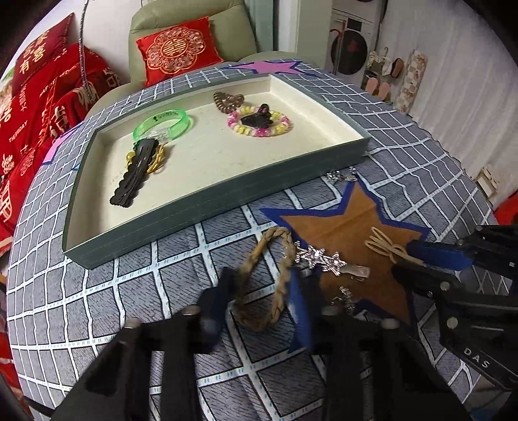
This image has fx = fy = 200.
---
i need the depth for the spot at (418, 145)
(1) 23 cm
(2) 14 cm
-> 1
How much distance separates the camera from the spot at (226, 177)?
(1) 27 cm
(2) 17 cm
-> 2
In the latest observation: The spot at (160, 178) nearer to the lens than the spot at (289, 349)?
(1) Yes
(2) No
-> 2
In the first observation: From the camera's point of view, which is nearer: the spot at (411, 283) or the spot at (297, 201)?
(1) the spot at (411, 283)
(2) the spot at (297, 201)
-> 1
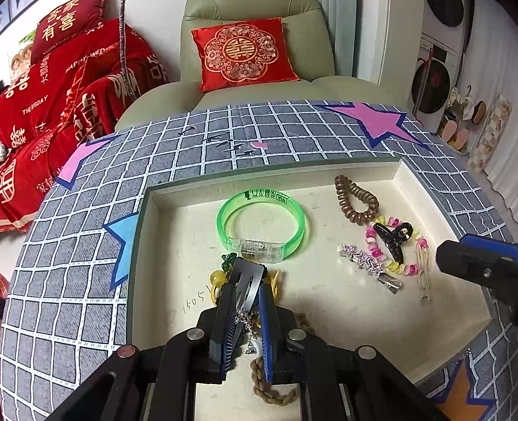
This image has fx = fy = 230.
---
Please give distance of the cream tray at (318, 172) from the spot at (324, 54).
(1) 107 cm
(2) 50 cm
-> 1
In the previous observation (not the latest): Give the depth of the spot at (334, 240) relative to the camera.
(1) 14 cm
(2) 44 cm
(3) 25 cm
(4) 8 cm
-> 1
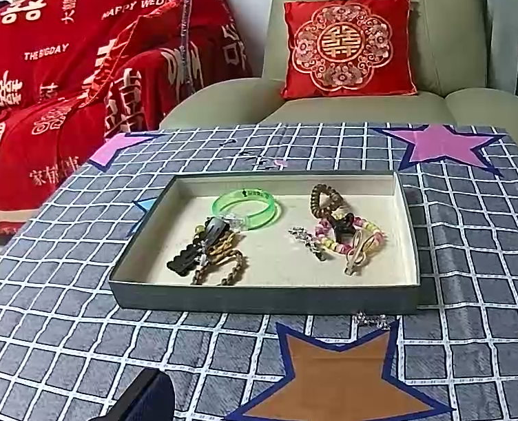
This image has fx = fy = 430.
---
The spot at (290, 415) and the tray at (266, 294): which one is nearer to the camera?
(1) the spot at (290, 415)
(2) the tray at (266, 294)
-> 1
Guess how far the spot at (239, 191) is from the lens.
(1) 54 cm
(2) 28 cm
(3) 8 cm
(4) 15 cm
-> 1
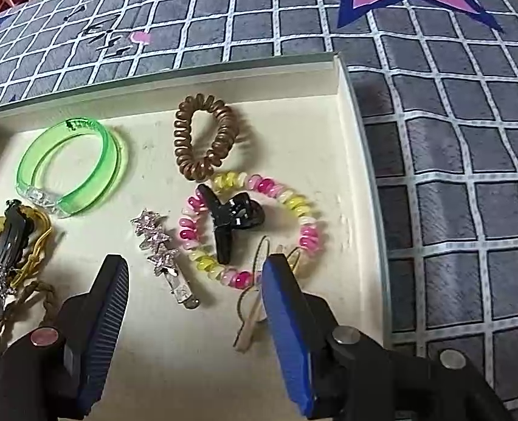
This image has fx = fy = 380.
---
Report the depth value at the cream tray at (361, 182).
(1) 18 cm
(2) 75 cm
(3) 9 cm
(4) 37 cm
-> 1
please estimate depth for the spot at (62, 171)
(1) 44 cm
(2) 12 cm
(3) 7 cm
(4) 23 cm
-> 4
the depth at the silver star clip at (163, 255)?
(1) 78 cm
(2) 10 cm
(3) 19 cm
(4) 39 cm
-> 3
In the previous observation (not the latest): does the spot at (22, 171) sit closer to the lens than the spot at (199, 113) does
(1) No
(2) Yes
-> 1
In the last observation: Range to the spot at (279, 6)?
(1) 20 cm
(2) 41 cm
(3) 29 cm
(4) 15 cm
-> 3
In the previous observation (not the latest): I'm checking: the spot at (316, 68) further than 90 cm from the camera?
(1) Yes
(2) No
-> 1
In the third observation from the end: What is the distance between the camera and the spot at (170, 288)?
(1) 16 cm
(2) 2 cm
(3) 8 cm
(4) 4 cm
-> 1
